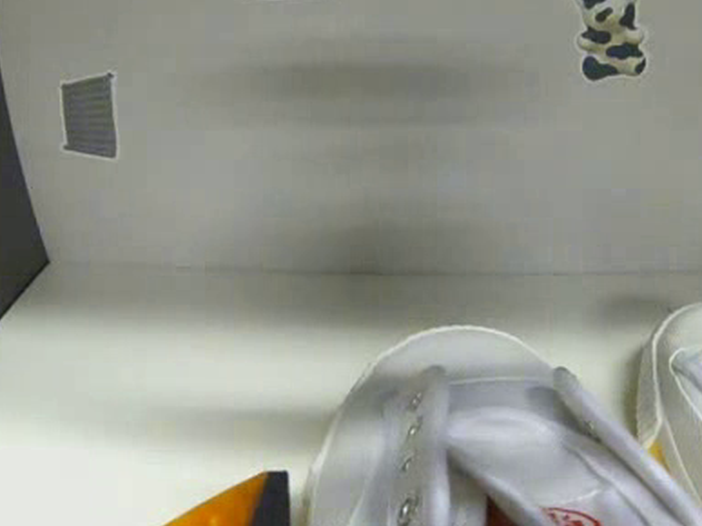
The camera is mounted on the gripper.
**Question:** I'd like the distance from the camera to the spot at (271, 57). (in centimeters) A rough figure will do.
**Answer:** Approx. 24 cm

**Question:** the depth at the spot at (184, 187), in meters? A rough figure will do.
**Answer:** Approx. 0.28 m

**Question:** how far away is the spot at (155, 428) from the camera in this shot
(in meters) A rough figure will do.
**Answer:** Approx. 0.21 m

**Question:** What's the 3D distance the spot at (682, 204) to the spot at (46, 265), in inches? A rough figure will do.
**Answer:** Approx. 14 in

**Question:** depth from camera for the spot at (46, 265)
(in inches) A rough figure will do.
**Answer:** Approx. 12 in

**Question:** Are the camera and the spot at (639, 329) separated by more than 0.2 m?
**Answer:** Yes

